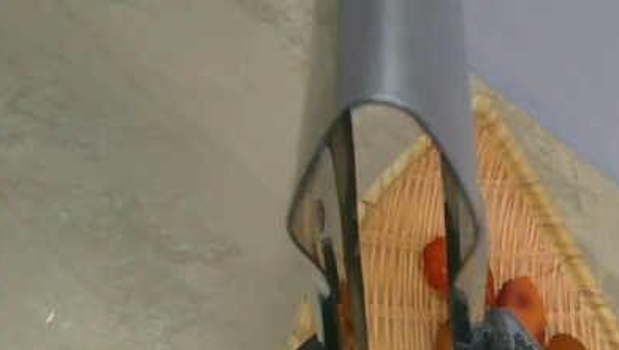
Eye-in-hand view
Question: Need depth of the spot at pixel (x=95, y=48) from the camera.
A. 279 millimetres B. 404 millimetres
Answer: B.

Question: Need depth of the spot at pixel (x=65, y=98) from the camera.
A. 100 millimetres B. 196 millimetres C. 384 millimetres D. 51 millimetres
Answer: C.

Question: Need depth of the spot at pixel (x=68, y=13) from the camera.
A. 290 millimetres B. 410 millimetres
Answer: B.

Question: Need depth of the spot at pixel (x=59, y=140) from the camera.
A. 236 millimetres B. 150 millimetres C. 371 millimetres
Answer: C.

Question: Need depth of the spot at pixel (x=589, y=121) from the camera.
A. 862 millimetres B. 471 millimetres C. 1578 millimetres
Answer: B.

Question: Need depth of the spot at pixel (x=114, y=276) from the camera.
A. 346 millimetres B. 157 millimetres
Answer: A.

